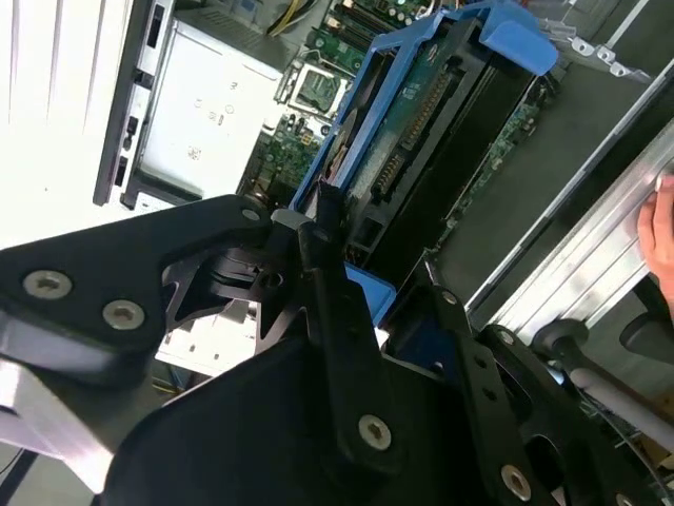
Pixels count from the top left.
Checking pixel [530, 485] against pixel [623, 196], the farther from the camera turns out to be pixel [623, 196].
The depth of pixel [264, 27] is 16.1 inches.
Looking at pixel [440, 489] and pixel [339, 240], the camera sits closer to pixel [440, 489].
